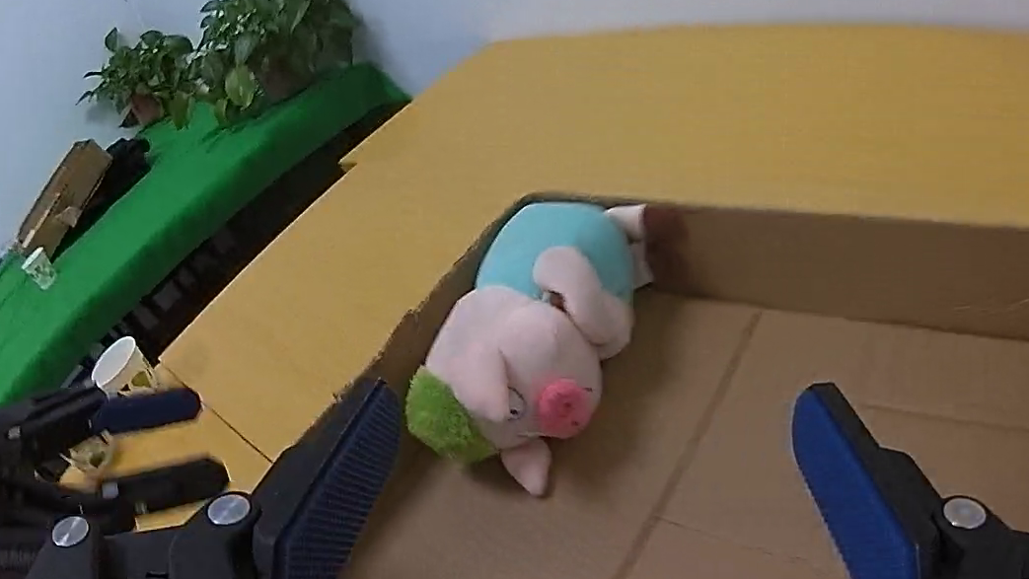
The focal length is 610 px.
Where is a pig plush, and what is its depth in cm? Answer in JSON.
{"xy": [511, 374], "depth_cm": 32.3}
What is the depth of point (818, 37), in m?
0.74
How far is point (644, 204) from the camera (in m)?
0.39
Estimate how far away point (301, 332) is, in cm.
53.3
